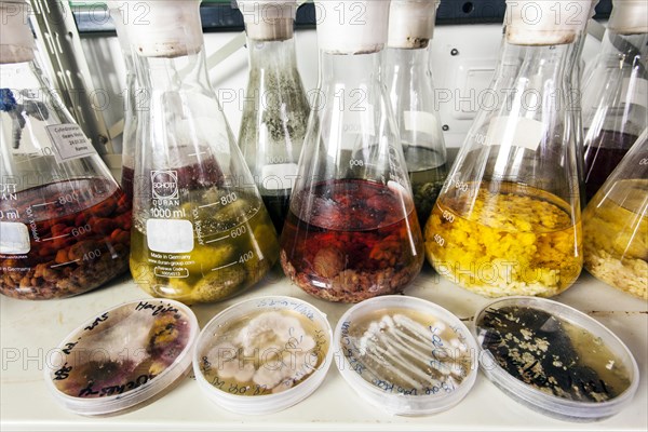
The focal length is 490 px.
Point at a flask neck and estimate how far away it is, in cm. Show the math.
Pixel: (173, 72)
Endpoints: (137, 72), (206, 73)
Size in pixels = √((206 − 137)² + (73 − 72)²) = 69 px
True size ≈ 4.7 cm
Depth = focal length × true size / size in pixels = 490 × 4.7 / 69 = 33.4 cm
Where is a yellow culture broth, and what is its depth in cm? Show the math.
Pixel: (505, 241)
Endpoints: (426, 232), (580, 250)
Size in pixels = √((580 − 426)² + (250 − 232)²) = 155 px
True size ≈ 11.2 cm
Depth = focal length × true size / size in pixels = 490 × 11.2 / 155 = 35.4 cm
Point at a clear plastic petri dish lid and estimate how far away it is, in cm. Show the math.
Pixel: (554, 358)
Endpoints: (474, 319), (632, 396)
Size in pixels = √((632 − 474)² + (396 − 319)²) = 176 px
True size ≈ 11.1 cm
Depth = focal length × true size / size in pixels = 490 × 11.1 / 176 = 30.9 cm
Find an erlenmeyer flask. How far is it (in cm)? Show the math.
Pixel: (620, 225)
Endpoints: (613, 285), (646, 130)
Size in pixels = √((646 − 613)² + (285 − 130)²) = 158 px
True size ≈ 11.8 cm
Depth = focal length × true size / size in pixels = 490 × 11.8 / 158 = 36.6 cm
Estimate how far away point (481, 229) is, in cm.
34.8
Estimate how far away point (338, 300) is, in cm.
35.5
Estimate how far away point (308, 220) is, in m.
0.349
